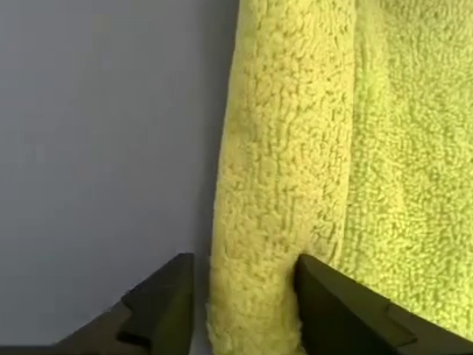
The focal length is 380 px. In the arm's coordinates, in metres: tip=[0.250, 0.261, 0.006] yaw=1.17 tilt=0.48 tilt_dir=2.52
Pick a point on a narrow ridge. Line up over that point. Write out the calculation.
Narrow ridge: pixel (280, 170)
Spot straight below the gripper: (240, 270)
Offset right in the image ≈ 0.008 m
Offset up in the image ≈ 0.027 m
Image right, in the arm's axes = (cos(yaw), sin(yaw)) = (cos(1.17), sin(1.17)) = (0.390, 0.921)
Image up, in the arm's axes = (-sin(yaw), cos(yaw)) = (-0.921, 0.390)
Move = offset right × image right + offset up × image up = 0.008 × (0.390, 0.921) + 0.027 × (-0.921, 0.390) = (-0.022, 0.018) m
Target = tip + move = (0.250, 0.261) + (-0.022, 0.018) = (0.228, 0.279) m
Length of the move = √((-0.022)² + 0.018²) = 0.028 m
Lined up before moving (within 0.02 m)? 0.028 ≥ 0.02, so no
